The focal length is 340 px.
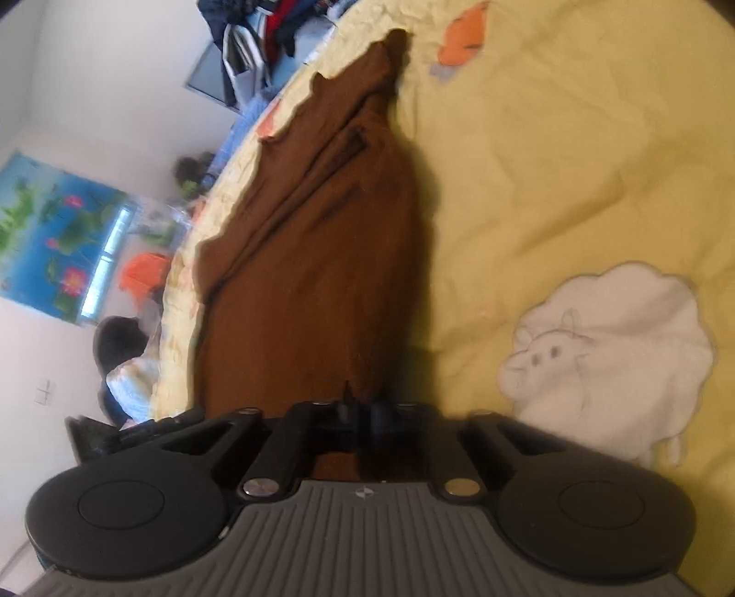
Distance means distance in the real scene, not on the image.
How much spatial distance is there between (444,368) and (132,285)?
1.84m

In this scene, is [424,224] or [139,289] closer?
[424,224]

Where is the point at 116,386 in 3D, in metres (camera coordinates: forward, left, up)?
(0.792, 0.728, -0.228)

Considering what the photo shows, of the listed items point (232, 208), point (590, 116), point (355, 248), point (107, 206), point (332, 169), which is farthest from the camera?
point (107, 206)

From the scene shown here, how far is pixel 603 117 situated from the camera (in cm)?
9.6

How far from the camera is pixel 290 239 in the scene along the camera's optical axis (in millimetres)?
279

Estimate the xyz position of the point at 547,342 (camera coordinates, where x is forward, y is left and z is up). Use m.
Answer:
(0.102, -0.061, -0.011)

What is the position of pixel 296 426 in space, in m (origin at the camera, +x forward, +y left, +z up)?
(0.084, 0.018, -0.030)

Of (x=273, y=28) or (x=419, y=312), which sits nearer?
(x=419, y=312)

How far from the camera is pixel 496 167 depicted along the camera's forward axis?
0.449 feet

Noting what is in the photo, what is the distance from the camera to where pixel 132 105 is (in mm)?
1993

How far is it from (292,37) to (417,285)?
2.02 m

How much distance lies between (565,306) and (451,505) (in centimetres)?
7.8

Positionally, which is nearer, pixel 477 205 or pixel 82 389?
pixel 477 205

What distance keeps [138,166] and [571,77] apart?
11.043ft

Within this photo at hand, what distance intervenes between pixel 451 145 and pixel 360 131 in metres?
0.09

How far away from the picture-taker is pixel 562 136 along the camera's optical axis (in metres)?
0.11

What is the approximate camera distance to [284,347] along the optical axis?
233 millimetres

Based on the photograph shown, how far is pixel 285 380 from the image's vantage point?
8.47 inches

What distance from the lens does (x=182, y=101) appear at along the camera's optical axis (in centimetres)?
210.0

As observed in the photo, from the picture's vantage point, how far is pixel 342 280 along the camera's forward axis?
0.654 ft

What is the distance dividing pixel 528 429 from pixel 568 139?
4.41 inches

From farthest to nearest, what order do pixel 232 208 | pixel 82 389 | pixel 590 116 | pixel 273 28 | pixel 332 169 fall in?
1. pixel 82 389
2. pixel 273 28
3. pixel 232 208
4. pixel 332 169
5. pixel 590 116
